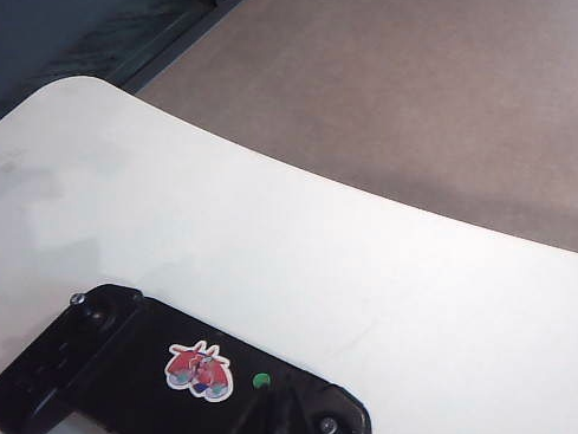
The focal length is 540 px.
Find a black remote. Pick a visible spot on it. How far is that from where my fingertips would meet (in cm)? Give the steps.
Where the fingertips would meet: at (280, 408), depth ≈ 9.6 cm
Black remote: at (124, 374), depth ≈ 32.8 cm
Ahead = object depth − fingertip depth = 32.8 − 9.6 = 23.2 cm
Right of the fingertips ≈ -11.6 cm
Down from the fingertips ≈ 6.9 cm
Straight-line distance = √(ahead² + right² + down²) = √(23.2² + (-11.6)² + 6.9²) = 26.8 cm
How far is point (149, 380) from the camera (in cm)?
32.6
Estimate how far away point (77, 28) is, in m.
1.528
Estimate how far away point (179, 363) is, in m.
0.333
